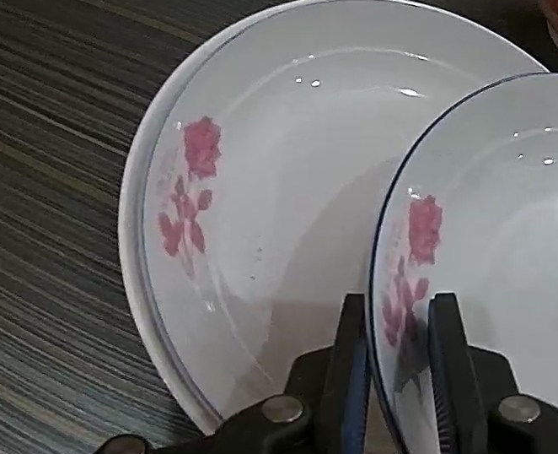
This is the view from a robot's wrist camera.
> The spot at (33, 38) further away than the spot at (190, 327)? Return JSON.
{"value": true}
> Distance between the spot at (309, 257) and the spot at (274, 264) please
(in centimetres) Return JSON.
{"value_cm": 1.1}
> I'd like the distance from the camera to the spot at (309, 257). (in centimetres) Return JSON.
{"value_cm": 15.6}
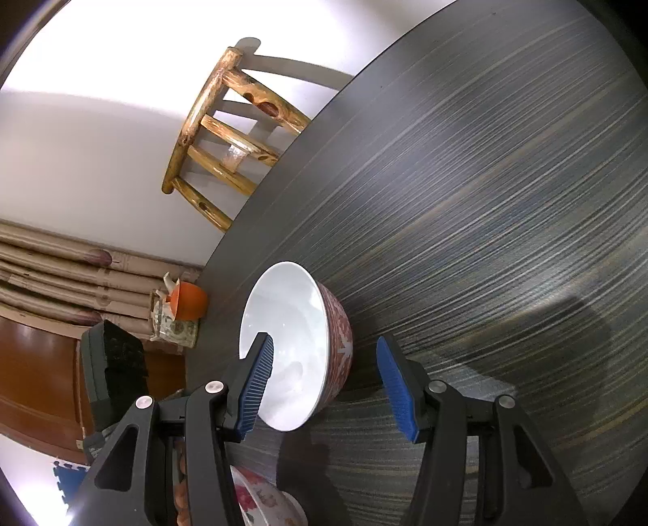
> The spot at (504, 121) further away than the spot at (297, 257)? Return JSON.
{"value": false}
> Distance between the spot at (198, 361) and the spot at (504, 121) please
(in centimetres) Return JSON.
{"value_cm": 62.4}
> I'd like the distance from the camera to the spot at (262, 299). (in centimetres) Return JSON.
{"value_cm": 19.5}
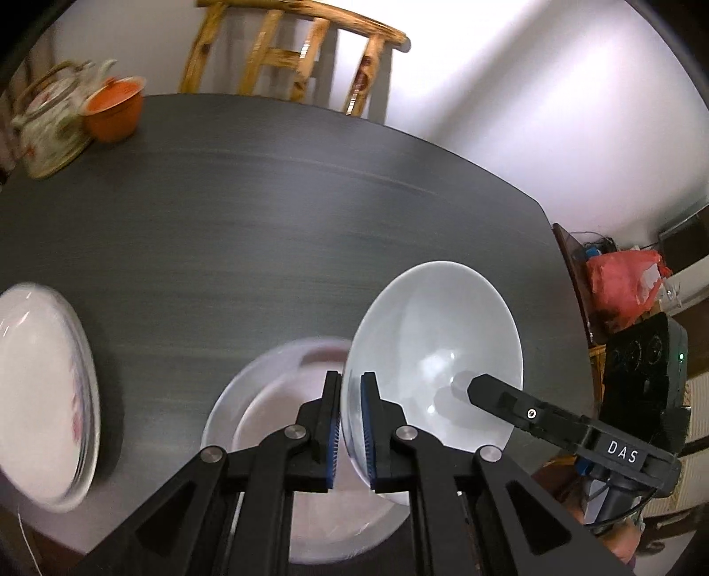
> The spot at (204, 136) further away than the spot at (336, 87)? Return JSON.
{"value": false}
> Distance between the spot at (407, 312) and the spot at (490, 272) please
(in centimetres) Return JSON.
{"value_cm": 28.8}
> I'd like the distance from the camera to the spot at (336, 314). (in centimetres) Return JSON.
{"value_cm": 23.9}
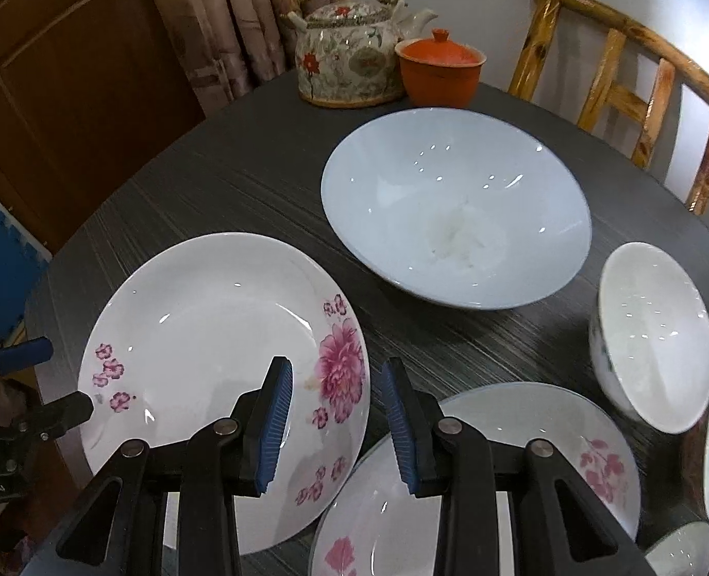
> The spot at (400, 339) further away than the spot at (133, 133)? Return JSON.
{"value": false}
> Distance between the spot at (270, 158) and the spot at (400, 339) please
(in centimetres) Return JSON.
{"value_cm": 20.4}
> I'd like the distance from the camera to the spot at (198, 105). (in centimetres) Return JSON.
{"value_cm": 70.2}
